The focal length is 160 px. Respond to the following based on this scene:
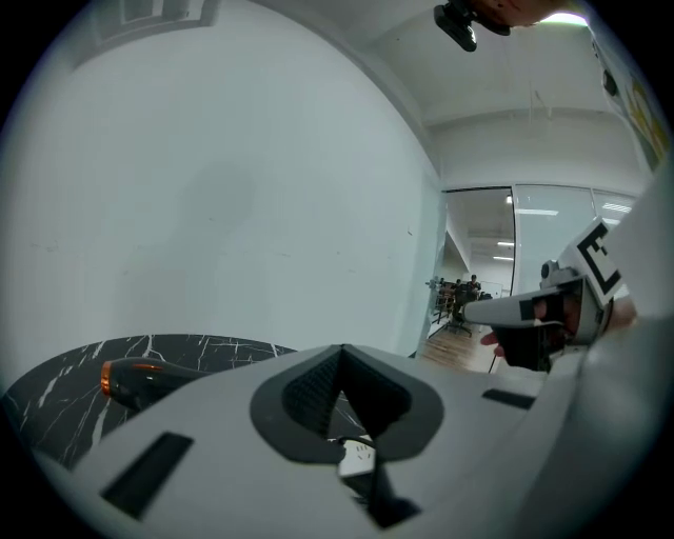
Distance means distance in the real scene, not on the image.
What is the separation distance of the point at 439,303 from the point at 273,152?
4.329m

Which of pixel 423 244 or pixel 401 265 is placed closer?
pixel 401 265

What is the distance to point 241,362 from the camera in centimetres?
33.3

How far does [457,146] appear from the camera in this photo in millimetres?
1590

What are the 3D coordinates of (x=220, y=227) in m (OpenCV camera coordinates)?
(-0.378, -0.137, 0.439)

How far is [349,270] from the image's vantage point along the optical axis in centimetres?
83.7

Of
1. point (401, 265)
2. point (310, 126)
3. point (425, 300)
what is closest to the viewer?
point (310, 126)

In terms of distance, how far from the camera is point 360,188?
0.833 meters

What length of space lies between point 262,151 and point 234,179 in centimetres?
16.1

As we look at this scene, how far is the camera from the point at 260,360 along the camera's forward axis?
0.366m

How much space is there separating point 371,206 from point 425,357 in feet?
6.775

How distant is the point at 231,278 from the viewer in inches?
18.81

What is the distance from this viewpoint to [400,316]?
131.2cm

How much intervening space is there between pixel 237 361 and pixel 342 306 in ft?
1.907

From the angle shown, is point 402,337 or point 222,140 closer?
point 222,140

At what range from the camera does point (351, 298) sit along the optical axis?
2.871 ft

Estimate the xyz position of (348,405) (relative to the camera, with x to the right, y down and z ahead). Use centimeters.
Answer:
(2.3, 28.4, 27.0)
